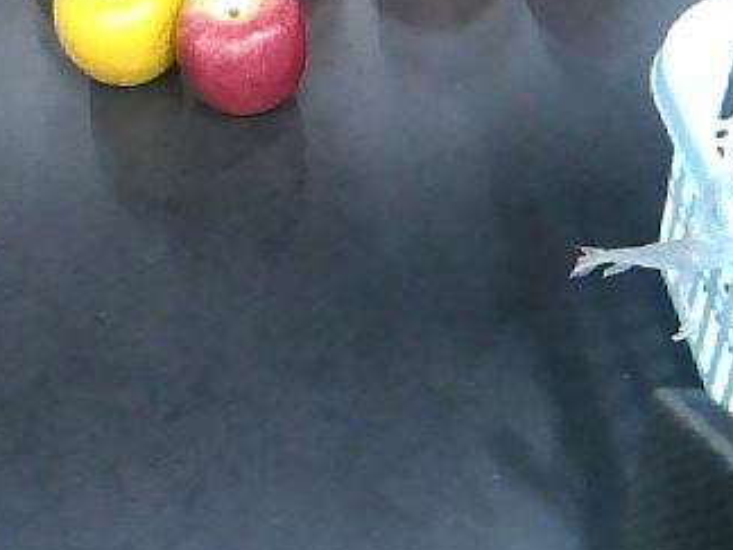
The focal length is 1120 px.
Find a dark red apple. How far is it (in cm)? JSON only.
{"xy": [238, 23], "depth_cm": 61.1}
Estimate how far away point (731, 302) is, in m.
0.455
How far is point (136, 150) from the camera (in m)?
0.642
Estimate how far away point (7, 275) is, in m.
0.594
